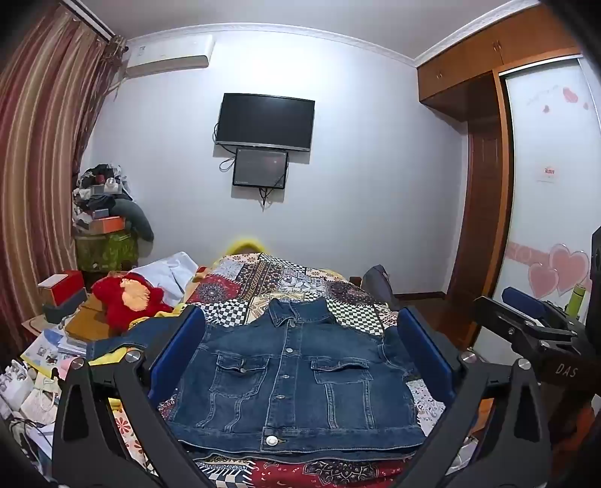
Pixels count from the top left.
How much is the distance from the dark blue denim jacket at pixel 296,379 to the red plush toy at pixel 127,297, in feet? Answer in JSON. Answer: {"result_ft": 2.1}
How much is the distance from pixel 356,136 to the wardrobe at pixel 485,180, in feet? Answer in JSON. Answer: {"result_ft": 4.6}
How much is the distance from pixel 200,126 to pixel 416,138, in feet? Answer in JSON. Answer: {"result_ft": 6.5}
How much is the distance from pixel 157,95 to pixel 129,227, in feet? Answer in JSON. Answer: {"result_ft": 3.9}
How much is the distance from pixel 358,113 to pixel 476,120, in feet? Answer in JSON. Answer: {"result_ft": 4.6}
